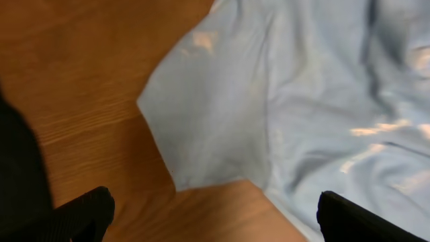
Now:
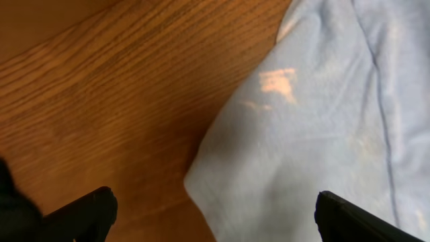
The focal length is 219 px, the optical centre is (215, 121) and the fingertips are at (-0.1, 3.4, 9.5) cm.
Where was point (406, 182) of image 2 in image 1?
[273, 111]
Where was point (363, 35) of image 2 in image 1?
[261, 19]
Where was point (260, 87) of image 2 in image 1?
[193, 41]
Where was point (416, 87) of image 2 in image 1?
[286, 55]
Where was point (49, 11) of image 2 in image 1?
out of view
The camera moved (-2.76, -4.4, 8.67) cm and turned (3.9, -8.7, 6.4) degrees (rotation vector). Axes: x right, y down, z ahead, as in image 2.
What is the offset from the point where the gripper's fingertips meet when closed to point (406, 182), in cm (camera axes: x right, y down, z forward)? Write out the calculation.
Match in image 1: (273, 111)
Lens distortion: small
Without the rotation = (273, 111) rotated by (-3.9, 8.7, -6.4) degrees = (309, 117)
Disparity in x = 309 - 406 = -97 px
Pixels from centre = 309 - 215 = 94 px
Depth = (focal length * move right - pixels from centre * move ahead) / disparity = (219 * (-2.76) - 94 * 8.67) / (-97) = (-604.44 - 814.98) / (-97) = -1419.42 / (-97) = 14.6 cm
Right of the camera: about 12.9 cm
Down from the camera: about 4.1 cm
Offset = (right, down, depth) - fingertips = (12.9, 4.1, 14.6) - (-0.1, 3.4, 9.5) = (13.0, 0.7, 5.1) cm
Between the fingers? no
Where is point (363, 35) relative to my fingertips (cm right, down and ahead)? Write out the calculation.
Match in image 1: (261, 19)
Lens distortion: small
Without the rotation = (261, 19) rotated by (-3.9, 8.7, -6.4) degrees = (284, 27)
Disparity in x = 284 - 363 = -79 px
Pixels from centre = 284 - 215 = 69 px
Depth = (focal length * move right - pixels from centre * move ahead) / disparity = (219 * (-2.76) - 69 * 8.67) / (-79) = (-604.44 - 598.23) / (-79) = -1202.67 / (-79) = 15.2 cm
Right of the camera: about 10.4 cm
Down from the camera: about -6.1 cm
Offset = (right, down, depth) - fingertips = (10.4, -6.1, 15.2) - (-0.1, 3.4, 9.5) = (10.5, -9.5, 5.7) cm
Between the fingers? no
